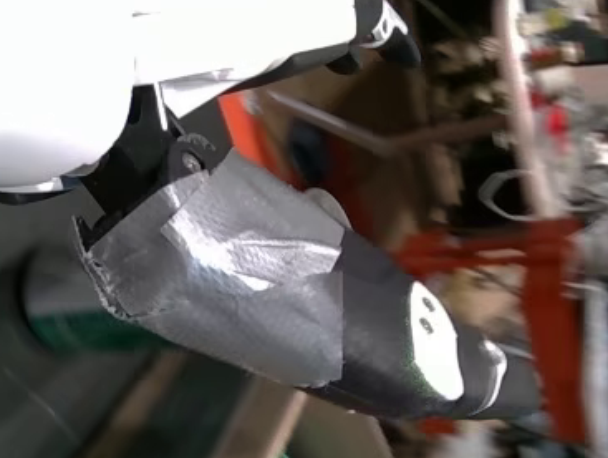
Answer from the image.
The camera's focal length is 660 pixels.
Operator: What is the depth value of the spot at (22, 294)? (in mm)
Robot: 271 mm
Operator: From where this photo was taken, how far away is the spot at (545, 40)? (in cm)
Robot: 153.7 cm
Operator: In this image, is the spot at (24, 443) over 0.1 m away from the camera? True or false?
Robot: True
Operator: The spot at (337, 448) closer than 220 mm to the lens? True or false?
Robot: False
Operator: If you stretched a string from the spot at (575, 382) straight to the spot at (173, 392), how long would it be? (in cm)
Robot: 117.0 cm
